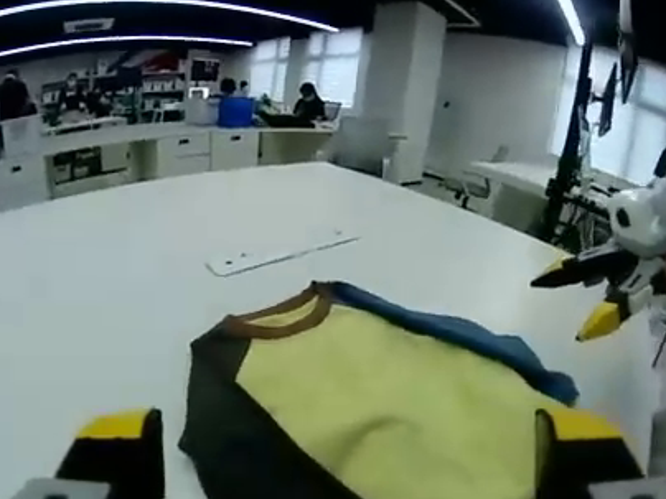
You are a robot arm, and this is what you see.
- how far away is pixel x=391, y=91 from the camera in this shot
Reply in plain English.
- Close to 4.11 meters.
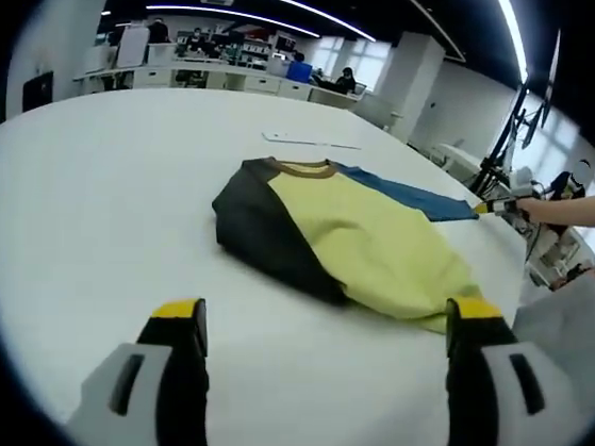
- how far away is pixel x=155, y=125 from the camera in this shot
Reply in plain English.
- Close to 0.41 meters.
